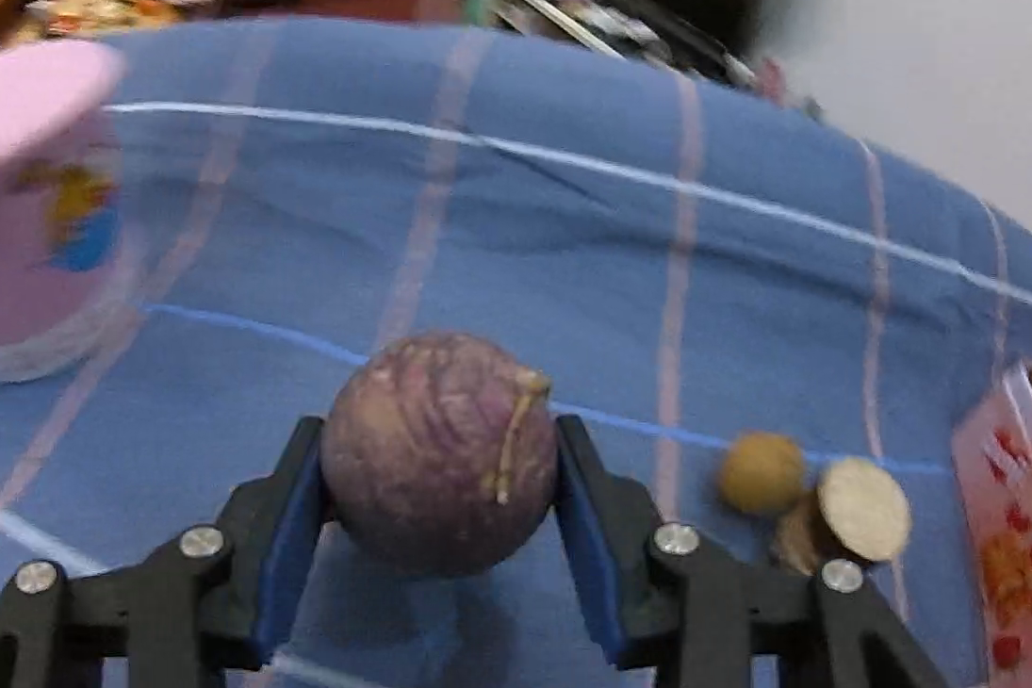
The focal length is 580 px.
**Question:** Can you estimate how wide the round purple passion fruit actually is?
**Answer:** approximately 4.2 centimeters

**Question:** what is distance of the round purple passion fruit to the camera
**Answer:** approximately 8.9 centimeters

